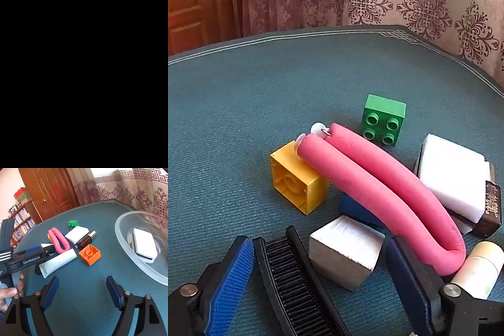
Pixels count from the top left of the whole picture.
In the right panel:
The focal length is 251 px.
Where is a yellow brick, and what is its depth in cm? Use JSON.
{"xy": [298, 182], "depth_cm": 14.2}
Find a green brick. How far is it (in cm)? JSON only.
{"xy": [384, 119], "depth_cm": 18.2}
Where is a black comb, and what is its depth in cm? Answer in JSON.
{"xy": [310, 323], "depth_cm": 9.9}
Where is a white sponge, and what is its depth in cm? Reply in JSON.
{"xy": [453, 176], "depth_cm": 14.2}
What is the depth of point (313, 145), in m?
0.128
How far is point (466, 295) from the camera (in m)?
0.067
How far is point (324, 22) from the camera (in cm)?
65.3
